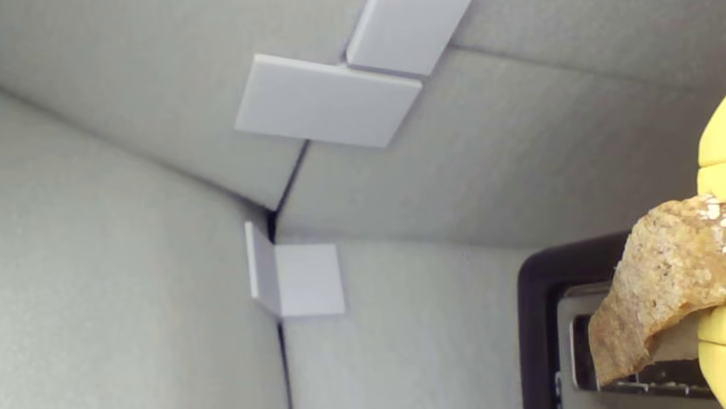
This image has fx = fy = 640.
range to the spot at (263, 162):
56 cm
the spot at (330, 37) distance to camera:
46 cm
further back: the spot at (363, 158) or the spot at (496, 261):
The spot at (496, 261)
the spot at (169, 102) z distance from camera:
49 cm
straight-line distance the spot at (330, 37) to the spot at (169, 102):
13 cm
